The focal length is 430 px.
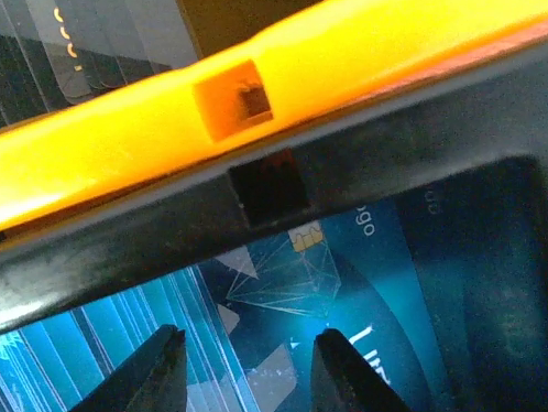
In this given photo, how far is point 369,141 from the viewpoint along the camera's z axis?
0.146 ft

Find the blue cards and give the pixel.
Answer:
[358,310]

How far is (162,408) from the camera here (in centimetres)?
7.7

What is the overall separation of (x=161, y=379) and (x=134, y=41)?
0.278ft

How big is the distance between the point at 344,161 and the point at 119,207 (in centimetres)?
2.5

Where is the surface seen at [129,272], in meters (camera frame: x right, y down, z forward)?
(-0.016, 0.007, 0.047)

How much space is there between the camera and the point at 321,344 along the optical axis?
3.38 inches

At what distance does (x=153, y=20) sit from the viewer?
0.361 ft

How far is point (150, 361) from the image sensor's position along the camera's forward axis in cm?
7.2

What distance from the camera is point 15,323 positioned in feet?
0.161

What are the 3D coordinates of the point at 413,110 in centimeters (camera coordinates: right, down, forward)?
(1.4, -1.0, 4.4)

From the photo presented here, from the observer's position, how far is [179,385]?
90 mm

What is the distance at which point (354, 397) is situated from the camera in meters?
0.065
